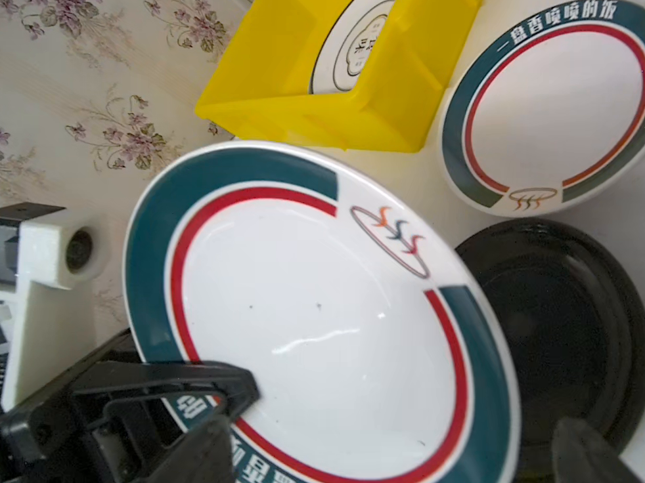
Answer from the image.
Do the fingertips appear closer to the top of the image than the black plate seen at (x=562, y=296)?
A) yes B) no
B
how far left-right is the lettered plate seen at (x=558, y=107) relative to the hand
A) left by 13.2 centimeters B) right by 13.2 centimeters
B
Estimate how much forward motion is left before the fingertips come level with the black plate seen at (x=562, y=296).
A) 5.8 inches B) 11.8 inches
A
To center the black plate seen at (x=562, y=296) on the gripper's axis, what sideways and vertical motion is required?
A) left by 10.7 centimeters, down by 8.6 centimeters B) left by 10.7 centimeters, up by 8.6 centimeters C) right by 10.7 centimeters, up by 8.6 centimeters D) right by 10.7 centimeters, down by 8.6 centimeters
D
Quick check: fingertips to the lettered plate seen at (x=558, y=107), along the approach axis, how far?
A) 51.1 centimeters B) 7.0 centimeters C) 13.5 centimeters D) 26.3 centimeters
D
